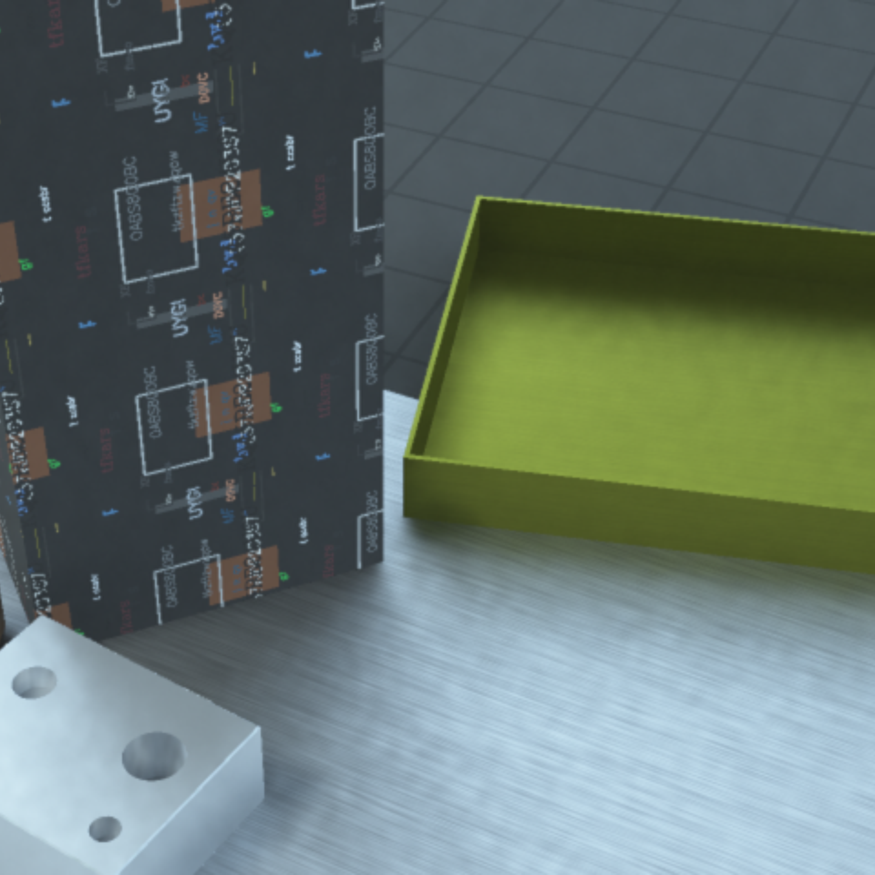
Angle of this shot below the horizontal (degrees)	38
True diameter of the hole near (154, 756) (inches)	0.7
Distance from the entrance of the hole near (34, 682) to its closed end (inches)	0.3
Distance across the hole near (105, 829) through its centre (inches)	0.3
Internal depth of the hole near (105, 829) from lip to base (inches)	0.3
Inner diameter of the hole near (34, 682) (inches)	0.5
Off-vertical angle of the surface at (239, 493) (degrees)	0
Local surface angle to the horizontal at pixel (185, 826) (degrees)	90
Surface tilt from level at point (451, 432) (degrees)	0
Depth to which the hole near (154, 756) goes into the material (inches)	0.7
